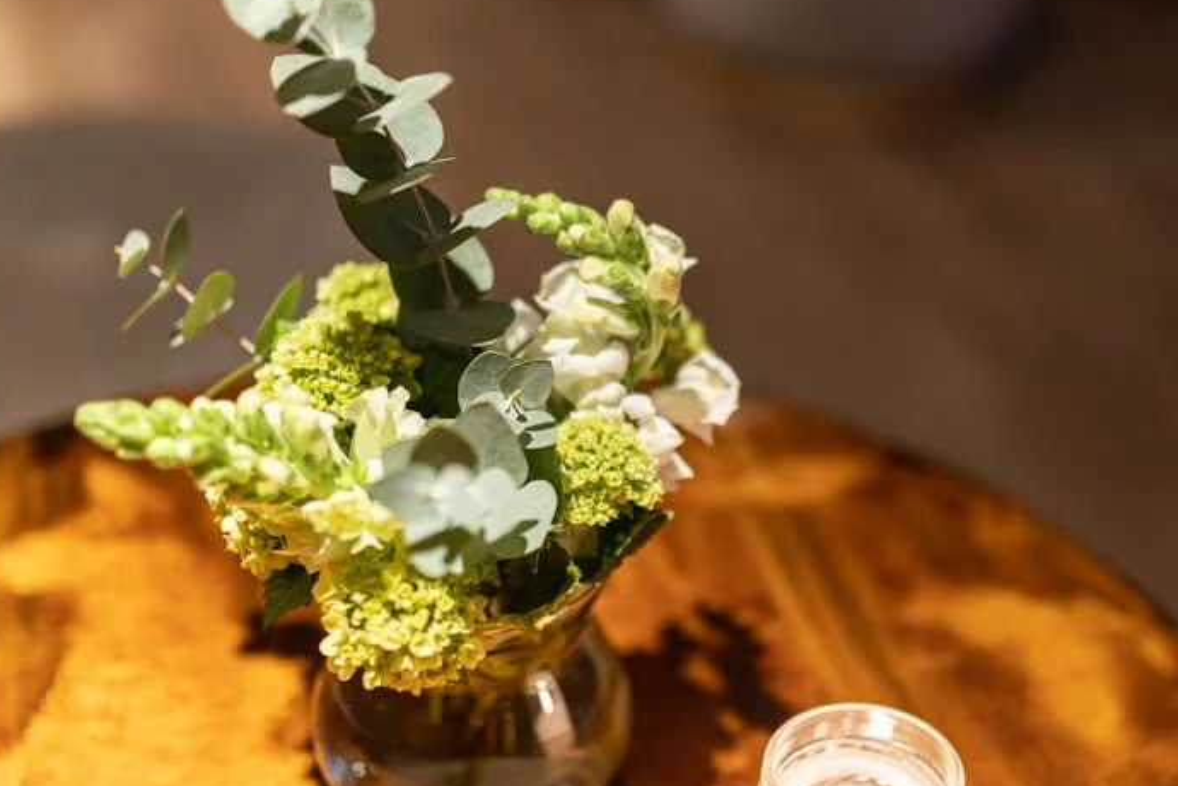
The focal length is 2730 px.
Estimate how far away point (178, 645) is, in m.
0.946
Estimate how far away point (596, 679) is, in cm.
88.0
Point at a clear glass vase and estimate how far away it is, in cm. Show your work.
Position in the image: (482, 739)
Edges: (328, 785), (629, 696)
Size in pixels = √((629 − 328)² + (785 − 696)²) = 314 px
Real size ≈ 9.8 cm
Distance from the camera = focal length × real size ÷ size in pixels = 2730 × 9.8 ÷ 314 = 85.2 cm
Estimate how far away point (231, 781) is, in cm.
89.1
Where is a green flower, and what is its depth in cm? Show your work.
Position in the image: (227, 443)
Edges: (74, 417), (352, 463)
Size in pixels = √((352 − 74)² + (463 − 417)²) = 282 px
Real size ≈ 7.7 cm
Distance from the camera = focal length × real size ÷ size in pixels = 2730 × 7.7 ÷ 282 = 74.5 cm
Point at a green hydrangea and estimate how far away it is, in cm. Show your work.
Position in the image: (398, 624)
Edges: (318, 592), (484, 655)
Size in pixels = √((484 − 318)² + (655 − 592)²) = 178 px
Real size ≈ 5.0 cm
Distance from the camera = focal length × real size ÷ size in pixels = 2730 × 5.0 ÷ 178 = 76.7 cm
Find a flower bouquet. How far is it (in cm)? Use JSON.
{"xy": [436, 445], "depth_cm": 73.5}
